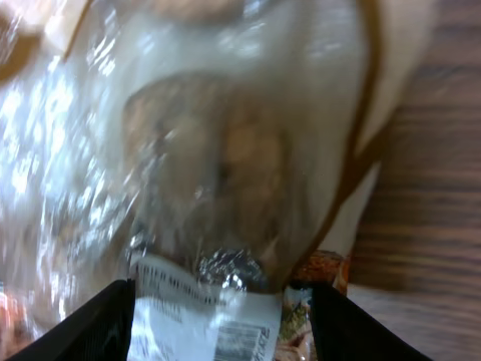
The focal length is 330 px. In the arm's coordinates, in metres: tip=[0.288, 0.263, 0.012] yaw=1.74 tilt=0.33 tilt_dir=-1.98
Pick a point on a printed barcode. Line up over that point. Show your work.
Printed barcode: at (242, 342)
Spot straight below the gripper: (224, 296)
Error right in the picture ≈ 0.006 m
Error up in the picture ≈ -0.013 m
Picture right, in the arm's axes = (cos(yaw), sin(yaw)) = (cos(1.74), sin(1.74)) = (-0.168, 0.986)
Picture up, in the arm's axes = (-sin(yaw), cos(yaw)) = (-0.986, -0.168)
Move = error right * picture right + error up * picture up = 0.006 * (-0.168, 0.986) + (-0.013) * (-0.986, -0.168) = (0.012, 0.008) m
Goal = tip + move = (0.288, 0.263) + (0.012, 0.008) = (0.300, 0.271) m
Distance to move = sqrt(0.012^2 + 0.008^2) = 0.014 m
Lined up already (within 0.02 m)? 0.014 < 0.02, so yes
